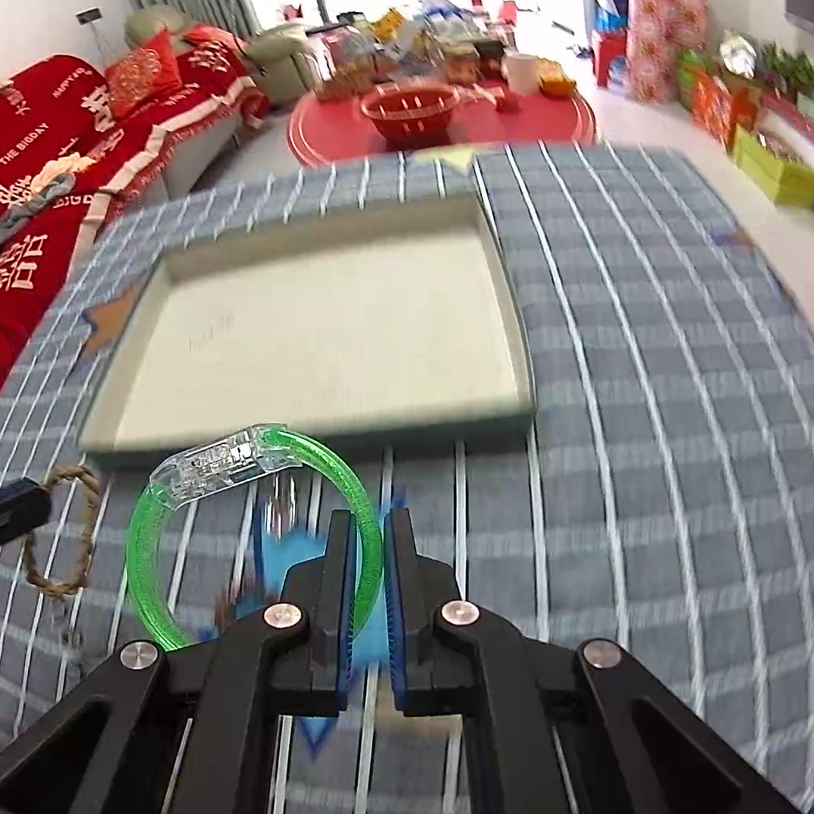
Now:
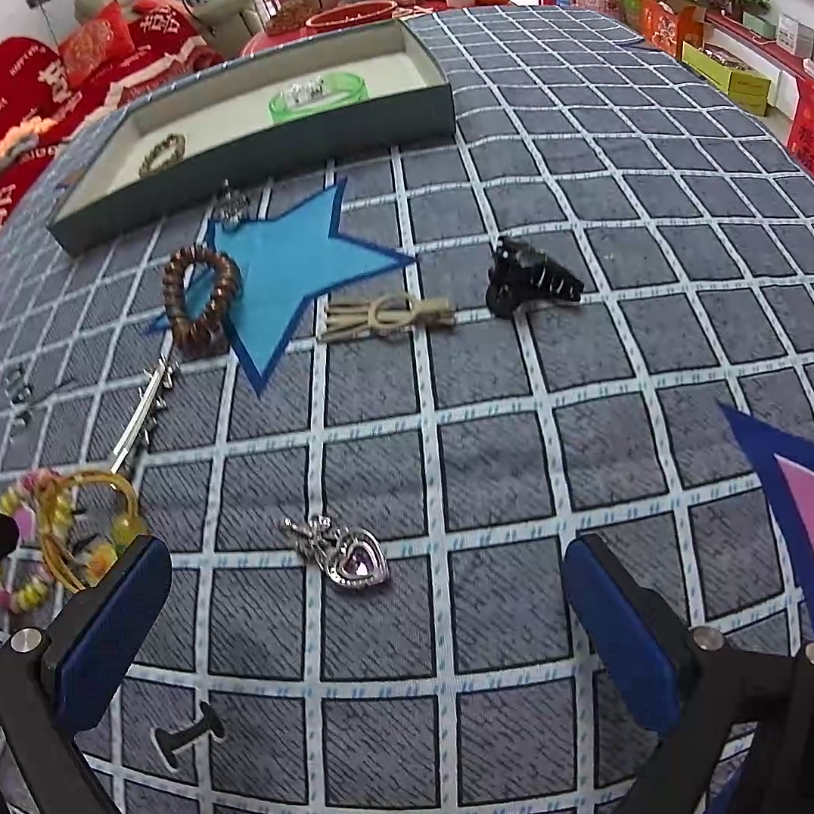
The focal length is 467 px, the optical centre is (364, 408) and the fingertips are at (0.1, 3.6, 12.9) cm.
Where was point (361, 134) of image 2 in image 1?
[428, 437]
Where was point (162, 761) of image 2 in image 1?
out of view
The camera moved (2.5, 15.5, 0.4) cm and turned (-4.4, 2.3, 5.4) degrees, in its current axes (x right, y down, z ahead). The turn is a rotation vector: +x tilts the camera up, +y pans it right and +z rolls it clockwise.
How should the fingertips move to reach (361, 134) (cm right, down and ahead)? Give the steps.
In image 1: (428, 437)
Lens distortion: too large to triangulate
Estimated depth ~ 24.1 cm
Right of the camera ~ -0.2 cm
Down from the camera ~ -16.1 cm
Offset = (right, down, depth) - fingertips = (-0.2, -16.1, 24.1) - (0.1, 3.6, 12.9) = (-0.3, -19.7, 11.2) cm
Between the fingers? no
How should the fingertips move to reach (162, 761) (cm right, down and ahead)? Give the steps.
In image 1: out of view, so can't triangulate
Estimated depth ~ 11.4 cm
Right of the camera ~ -6.9 cm
Down from the camera ~ 12.1 cm
Offset = (right, down, depth) - fingertips = (-6.9, 12.1, 11.4) - (0.1, 3.6, 12.9) = (-7.0, 8.5, -1.5) cm
Between the fingers? no
